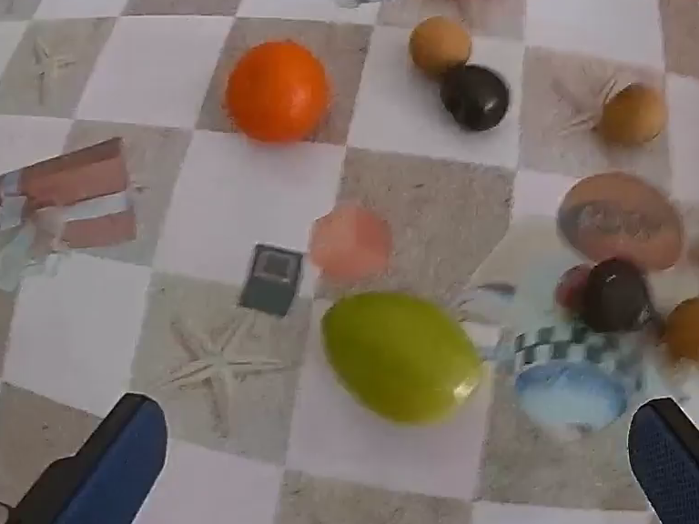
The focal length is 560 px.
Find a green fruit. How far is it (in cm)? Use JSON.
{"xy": [400, 356], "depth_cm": 16.4}
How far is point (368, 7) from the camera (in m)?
0.240
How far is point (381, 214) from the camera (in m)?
0.209
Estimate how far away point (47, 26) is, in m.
0.250
